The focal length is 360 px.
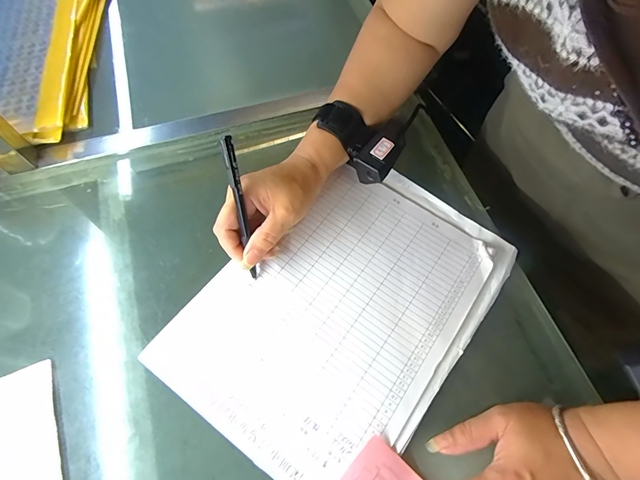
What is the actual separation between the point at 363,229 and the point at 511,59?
0.195 metres

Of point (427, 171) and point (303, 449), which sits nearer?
point (303, 449)

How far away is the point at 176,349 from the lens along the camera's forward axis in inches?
12.55

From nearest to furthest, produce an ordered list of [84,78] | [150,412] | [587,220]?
[150,412] < [587,220] < [84,78]

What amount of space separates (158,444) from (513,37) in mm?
400

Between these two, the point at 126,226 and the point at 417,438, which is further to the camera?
the point at 126,226

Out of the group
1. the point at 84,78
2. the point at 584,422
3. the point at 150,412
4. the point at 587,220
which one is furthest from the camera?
the point at 84,78

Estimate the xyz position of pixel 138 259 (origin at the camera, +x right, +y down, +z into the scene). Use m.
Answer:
(-0.187, 0.020, 0.368)

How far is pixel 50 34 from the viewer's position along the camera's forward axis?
1.652ft

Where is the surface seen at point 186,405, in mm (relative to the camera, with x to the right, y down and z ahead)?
(-115, 142, 307)

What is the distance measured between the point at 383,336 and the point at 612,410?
175mm

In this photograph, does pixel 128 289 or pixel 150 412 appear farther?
pixel 128 289

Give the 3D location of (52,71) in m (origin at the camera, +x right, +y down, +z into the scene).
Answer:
(-0.348, -0.219, 0.464)

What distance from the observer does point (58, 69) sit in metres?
0.473

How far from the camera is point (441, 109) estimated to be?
1.895 feet

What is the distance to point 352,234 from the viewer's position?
0.375 meters

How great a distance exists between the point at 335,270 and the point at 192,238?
0.516ft

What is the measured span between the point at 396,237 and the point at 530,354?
0.169 metres

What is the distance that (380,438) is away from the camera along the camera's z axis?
0.953 feet

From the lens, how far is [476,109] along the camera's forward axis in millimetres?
568

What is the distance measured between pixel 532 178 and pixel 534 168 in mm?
17

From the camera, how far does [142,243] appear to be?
1.231ft

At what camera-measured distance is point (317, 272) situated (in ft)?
1.165
